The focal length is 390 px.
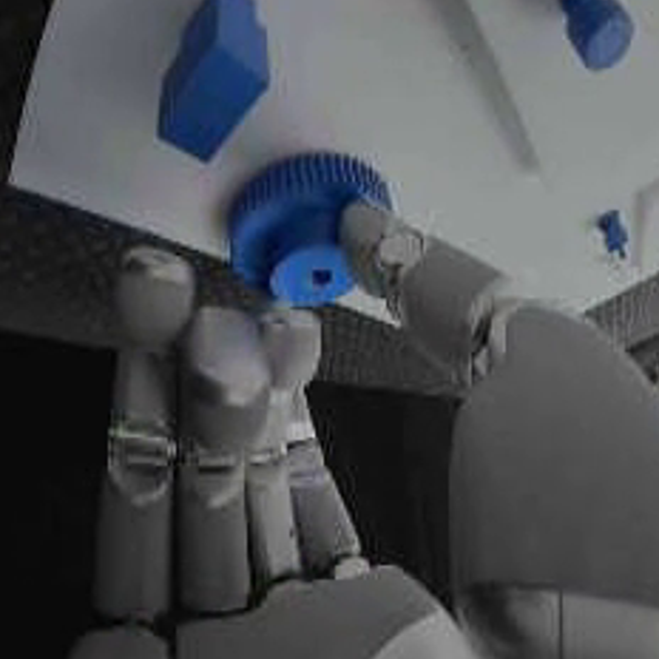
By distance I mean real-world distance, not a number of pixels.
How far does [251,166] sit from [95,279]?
3.34 inches

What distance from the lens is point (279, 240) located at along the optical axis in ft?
0.416

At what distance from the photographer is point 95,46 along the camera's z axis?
7.1 cm

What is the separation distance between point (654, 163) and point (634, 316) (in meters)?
0.344

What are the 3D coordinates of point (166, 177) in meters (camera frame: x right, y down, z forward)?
(-0.051, -0.038, 0.111)

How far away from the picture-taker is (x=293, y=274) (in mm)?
130

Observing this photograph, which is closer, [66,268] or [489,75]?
[489,75]

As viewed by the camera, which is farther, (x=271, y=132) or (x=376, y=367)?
(x=376, y=367)

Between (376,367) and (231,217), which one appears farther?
(376,367)

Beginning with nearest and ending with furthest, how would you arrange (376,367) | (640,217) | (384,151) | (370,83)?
(370,83) < (384,151) < (640,217) < (376,367)

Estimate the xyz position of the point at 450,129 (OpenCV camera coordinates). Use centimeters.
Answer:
(3.8, -5.3, 11.4)

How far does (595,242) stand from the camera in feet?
0.649

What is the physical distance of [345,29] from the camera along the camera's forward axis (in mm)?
82

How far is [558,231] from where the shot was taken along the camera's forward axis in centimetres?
17.9

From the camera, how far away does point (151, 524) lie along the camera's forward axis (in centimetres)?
7.7

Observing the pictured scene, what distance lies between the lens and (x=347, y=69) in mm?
92

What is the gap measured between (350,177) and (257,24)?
0.174 ft

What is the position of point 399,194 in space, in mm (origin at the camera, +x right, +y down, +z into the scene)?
(25, -40, 138)

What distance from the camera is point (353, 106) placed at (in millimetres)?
103

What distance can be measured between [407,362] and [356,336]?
86 mm

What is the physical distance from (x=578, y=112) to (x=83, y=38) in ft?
0.436

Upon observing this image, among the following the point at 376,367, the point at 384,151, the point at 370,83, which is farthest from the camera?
the point at 376,367

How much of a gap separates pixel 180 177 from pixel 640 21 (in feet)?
0.448
